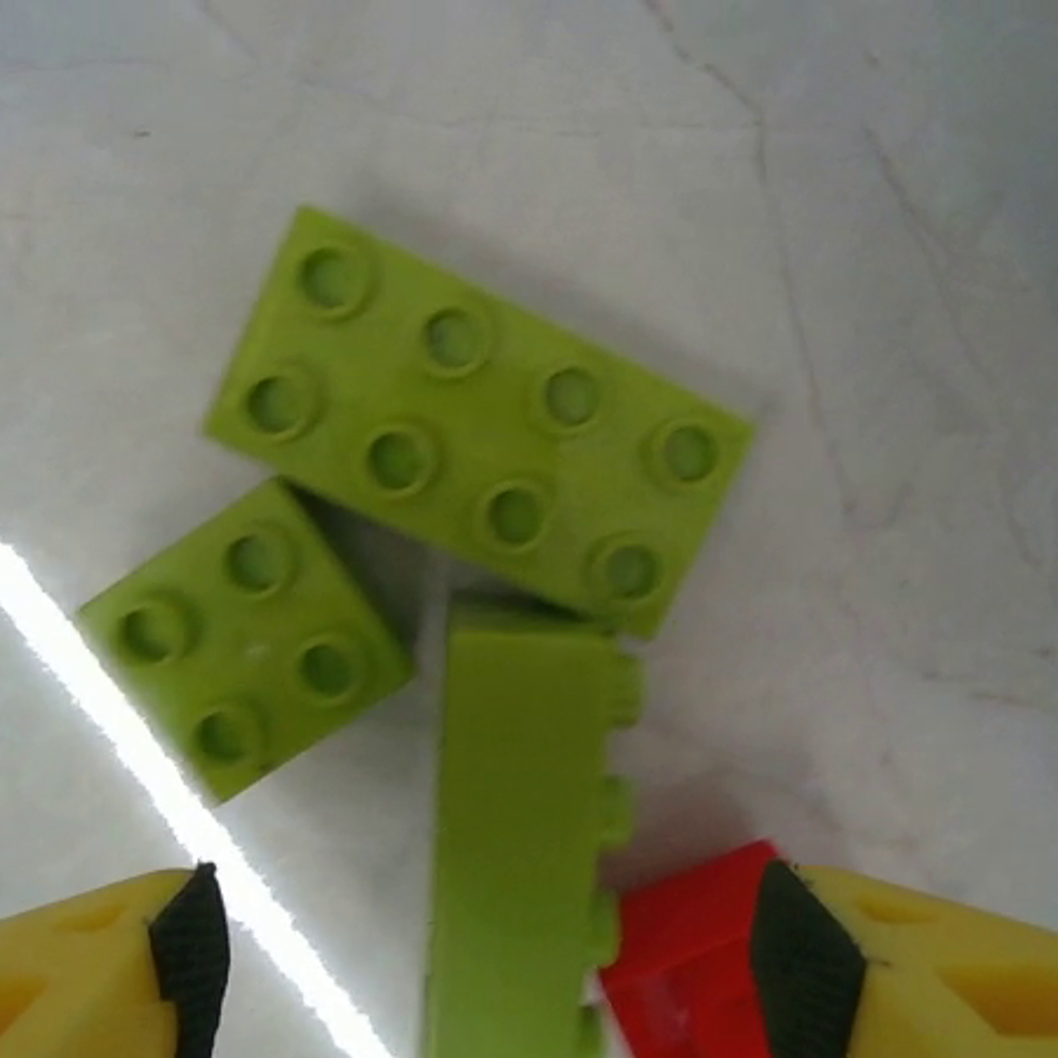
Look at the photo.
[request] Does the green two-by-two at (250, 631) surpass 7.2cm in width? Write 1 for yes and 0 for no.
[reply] 0
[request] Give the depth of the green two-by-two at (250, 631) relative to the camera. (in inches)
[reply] 4.6in
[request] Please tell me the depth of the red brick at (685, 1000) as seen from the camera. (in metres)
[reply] 0.125m
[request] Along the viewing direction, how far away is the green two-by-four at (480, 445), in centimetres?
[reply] 11.5cm
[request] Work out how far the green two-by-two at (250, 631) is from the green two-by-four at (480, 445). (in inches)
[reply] 1.5in
